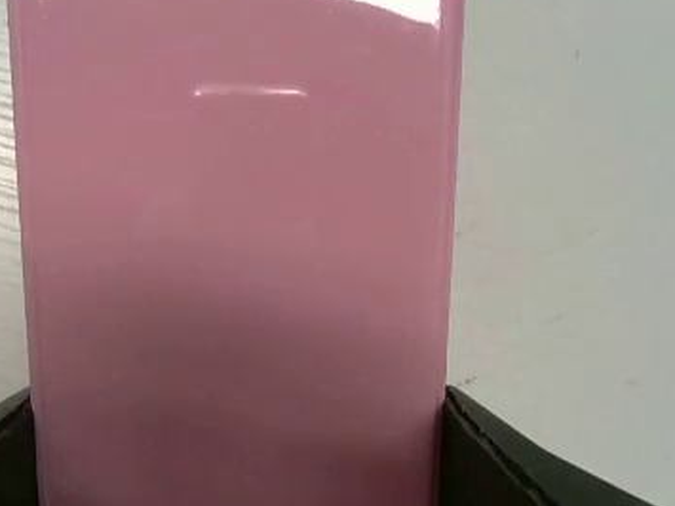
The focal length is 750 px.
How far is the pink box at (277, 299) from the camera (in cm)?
12.2
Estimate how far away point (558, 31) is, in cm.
29.6
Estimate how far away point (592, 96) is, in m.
0.30
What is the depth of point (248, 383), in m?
0.12
